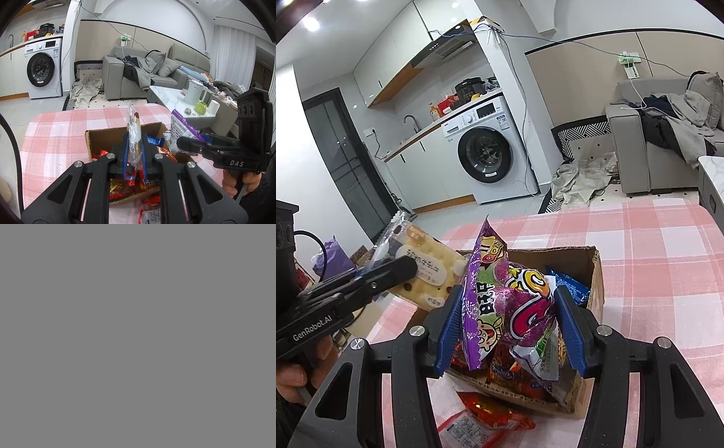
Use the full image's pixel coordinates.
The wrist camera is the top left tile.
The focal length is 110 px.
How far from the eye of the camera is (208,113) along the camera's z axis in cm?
104.3

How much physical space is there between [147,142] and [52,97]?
207.4 cm

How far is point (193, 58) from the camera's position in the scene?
8.439 ft

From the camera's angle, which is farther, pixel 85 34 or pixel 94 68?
pixel 94 68

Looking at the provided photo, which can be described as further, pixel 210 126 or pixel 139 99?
pixel 139 99

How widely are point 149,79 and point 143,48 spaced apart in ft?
3.387

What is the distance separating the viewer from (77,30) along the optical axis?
1.399m

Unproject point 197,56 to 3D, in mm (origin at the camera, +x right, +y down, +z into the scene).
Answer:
(1925, -1626, 2586)

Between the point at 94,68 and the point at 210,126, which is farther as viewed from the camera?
the point at 94,68

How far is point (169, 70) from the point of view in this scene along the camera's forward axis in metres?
1.966

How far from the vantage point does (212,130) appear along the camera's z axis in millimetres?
1245

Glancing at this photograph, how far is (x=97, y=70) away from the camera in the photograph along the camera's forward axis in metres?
2.128

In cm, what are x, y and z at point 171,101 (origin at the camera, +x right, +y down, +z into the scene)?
(39.3, -7.3, 110.4)

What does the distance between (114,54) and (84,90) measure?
962 millimetres

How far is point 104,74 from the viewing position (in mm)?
1862

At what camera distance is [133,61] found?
1.803 m

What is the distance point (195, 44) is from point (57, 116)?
12.297 feet
